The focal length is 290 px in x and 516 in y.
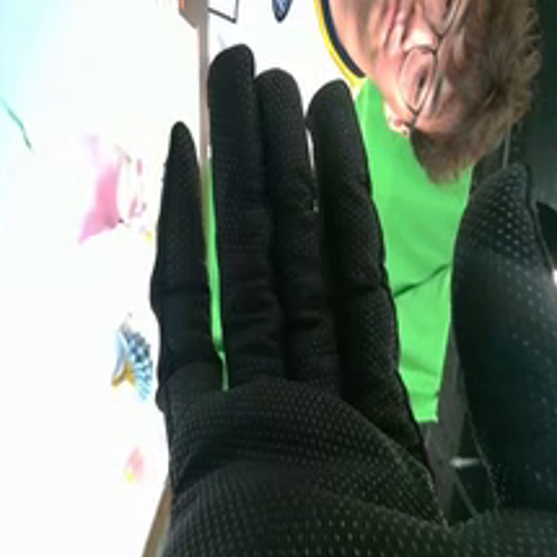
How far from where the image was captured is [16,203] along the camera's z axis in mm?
139

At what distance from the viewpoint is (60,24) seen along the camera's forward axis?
160 millimetres

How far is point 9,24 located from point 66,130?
0.037 metres

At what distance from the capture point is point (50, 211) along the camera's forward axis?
0.157m

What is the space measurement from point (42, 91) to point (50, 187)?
0.027 meters

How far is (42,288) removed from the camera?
15.5 centimetres

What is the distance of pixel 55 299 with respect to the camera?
163 mm

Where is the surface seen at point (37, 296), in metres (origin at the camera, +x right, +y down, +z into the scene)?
(-0.126, 0.005, 0.152)

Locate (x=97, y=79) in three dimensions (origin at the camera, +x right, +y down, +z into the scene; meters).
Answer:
(-0.118, -0.073, 0.189)

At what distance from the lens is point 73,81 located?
170mm

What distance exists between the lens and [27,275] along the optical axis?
146 mm

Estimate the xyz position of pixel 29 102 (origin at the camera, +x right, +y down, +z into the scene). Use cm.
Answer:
(-12.2, -4.9, 14.3)

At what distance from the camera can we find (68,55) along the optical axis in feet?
0.544

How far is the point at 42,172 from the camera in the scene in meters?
0.151
